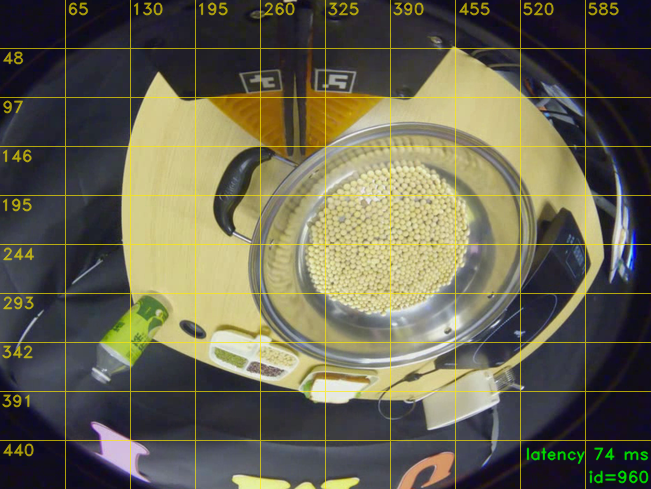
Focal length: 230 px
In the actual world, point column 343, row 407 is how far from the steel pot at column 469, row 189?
69.9 cm.
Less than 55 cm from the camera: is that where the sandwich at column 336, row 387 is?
Yes.
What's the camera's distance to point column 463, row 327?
21.4 cm.
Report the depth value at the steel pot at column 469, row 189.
18.2 cm.
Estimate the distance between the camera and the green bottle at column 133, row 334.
21.1 cm.
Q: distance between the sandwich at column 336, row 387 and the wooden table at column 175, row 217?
44.4 cm.
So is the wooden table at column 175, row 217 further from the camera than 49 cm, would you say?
No.
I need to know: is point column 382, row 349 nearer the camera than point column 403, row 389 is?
Yes.
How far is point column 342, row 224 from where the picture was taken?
21.1 cm.
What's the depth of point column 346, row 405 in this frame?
51.9 cm.
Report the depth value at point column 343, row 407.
51.0 cm.
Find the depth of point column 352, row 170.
18.4 cm.
